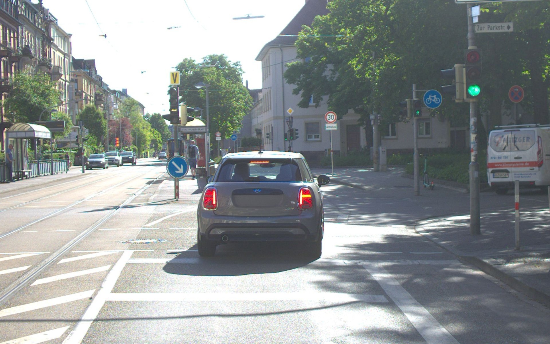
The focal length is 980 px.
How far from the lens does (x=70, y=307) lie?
30.6 feet

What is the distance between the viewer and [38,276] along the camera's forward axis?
39.2 ft

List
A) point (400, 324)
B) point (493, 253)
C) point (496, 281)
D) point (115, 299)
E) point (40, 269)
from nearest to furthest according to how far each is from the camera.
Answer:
point (400, 324) < point (115, 299) < point (496, 281) < point (40, 269) < point (493, 253)

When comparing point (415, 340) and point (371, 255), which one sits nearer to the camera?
point (415, 340)

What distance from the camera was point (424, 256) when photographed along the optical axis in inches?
551

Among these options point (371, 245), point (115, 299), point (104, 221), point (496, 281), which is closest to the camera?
point (115, 299)

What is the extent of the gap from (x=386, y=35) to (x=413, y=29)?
104 cm

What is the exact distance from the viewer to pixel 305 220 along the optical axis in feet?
41.3

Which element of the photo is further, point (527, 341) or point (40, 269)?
point (40, 269)

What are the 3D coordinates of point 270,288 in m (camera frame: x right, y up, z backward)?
(-0.02, -1.29, -10.60)

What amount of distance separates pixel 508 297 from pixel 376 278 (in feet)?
5.88

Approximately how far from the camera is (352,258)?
44.3 feet

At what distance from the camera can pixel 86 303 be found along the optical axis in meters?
9.55

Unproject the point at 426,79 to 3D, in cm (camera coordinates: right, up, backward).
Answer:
(568, 326, -3636)

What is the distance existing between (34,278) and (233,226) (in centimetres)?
259

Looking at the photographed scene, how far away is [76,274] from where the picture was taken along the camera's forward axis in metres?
11.7

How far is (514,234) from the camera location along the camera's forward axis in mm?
15956

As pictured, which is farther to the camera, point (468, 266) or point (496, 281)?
point (468, 266)

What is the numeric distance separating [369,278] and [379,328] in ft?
10.3

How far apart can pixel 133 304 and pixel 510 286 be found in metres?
4.37

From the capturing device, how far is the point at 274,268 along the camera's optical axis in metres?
12.4

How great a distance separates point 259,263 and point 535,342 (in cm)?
552

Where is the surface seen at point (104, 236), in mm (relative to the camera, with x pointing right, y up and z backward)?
(-2873, -1151, -16704)
